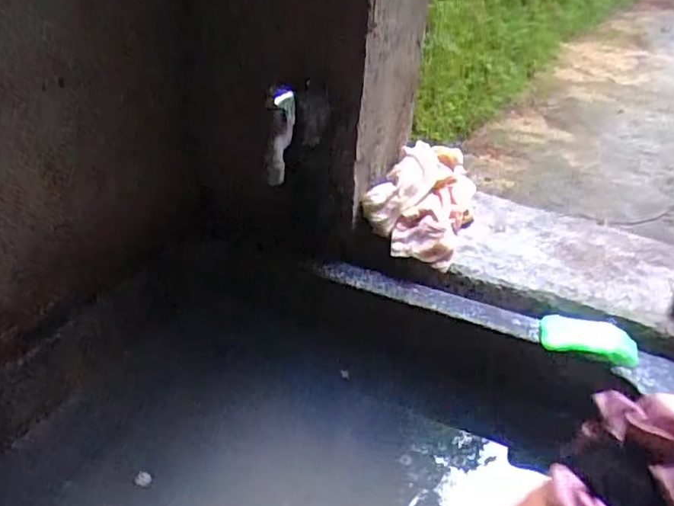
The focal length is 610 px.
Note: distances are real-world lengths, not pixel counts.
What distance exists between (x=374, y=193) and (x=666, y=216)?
7.807 ft

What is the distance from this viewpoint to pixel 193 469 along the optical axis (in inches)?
24.72

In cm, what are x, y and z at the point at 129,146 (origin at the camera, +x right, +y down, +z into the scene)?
(-20.9, -10.7, 61.8)

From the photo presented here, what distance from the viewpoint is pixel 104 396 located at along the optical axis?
601 millimetres

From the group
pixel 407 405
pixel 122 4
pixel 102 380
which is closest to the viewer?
pixel 122 4

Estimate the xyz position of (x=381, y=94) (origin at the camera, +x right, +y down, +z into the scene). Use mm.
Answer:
(50, -176, 674)

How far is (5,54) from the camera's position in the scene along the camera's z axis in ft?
1.64

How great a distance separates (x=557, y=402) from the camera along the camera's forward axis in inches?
24.14

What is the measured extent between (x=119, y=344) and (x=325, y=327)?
0.21 meters

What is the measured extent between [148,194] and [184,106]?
0.352 feet

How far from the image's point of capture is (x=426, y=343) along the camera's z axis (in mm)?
635

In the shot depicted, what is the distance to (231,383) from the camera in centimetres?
65.4

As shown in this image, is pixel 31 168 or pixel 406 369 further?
pixel 406 369

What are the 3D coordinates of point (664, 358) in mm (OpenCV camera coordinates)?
(322, 104, 586)

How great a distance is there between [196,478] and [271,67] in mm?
413

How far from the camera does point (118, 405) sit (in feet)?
1.99

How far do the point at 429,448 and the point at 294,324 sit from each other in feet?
0.69

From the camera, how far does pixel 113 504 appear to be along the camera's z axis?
1.849 ft

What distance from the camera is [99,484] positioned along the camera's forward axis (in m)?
0.56

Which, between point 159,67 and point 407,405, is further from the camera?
point 407,405

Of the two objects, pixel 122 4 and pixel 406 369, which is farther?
pixel 406 369

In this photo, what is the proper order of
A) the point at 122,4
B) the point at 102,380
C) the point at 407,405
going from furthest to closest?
1. the point at 407,405
2. the point at 102,380
3. the point at 122,4

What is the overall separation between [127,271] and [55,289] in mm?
72
